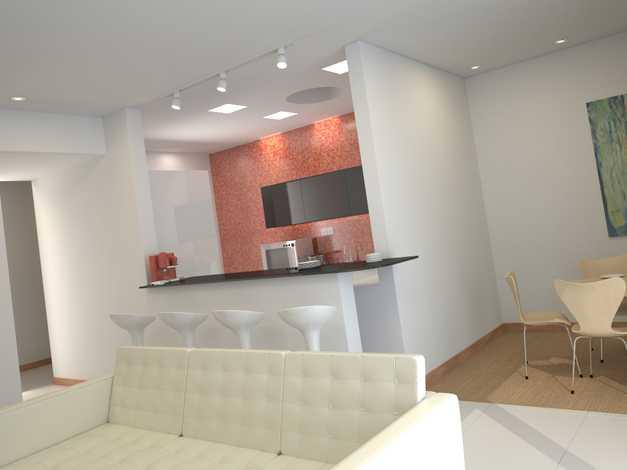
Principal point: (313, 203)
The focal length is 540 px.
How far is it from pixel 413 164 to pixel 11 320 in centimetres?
424

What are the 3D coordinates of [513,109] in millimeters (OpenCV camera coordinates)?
(2401, -1119, 6509)

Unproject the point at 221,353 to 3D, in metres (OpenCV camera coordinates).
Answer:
(-0.54, 0.88, 3.16)

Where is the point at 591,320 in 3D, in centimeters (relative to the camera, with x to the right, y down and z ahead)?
(212, 90, 413)

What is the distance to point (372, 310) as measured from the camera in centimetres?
492

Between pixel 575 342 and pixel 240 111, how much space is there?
461 cm

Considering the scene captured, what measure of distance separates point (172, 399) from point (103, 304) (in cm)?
352

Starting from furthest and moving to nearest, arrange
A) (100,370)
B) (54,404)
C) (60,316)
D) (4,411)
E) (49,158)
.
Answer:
(60,316) → (100,370) → (49,158) → (54,404) → (4,411)

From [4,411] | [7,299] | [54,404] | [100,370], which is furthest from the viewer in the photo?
[100,370]

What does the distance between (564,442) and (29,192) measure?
8.60 meters

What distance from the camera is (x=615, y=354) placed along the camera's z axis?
511cm

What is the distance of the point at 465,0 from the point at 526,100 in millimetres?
2487

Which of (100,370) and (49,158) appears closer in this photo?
(49,158)

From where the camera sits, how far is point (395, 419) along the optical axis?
2.40m

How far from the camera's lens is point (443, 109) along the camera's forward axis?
243 inches

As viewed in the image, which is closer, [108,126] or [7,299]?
[7,299]

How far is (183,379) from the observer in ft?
10.9

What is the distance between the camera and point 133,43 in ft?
14.0

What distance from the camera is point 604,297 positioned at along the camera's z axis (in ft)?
13.3

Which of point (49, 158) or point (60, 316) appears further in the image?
point (60, 316)

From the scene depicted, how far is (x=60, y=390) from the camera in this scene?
3.51 meters

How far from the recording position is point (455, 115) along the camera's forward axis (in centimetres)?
644

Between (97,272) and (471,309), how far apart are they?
14.4ft
